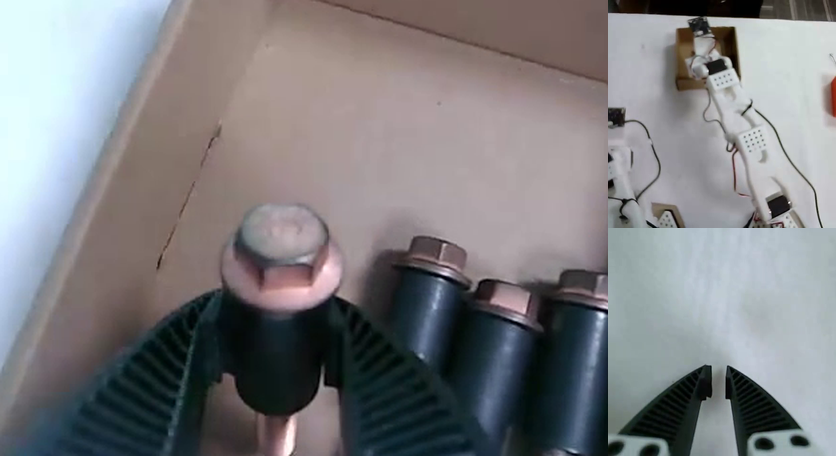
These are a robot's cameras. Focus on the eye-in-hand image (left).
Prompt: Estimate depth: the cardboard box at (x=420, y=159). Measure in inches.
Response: 7.3 inches

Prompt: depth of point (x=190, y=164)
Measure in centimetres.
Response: 18.0 centimetres

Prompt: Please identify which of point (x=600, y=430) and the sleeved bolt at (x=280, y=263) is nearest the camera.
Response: The sleeved bolt at (x=280, y=263)

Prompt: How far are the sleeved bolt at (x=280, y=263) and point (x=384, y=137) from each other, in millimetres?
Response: 97 millimetres

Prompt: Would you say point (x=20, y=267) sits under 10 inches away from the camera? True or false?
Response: True

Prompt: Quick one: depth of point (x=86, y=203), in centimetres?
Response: 13.5 centimetres

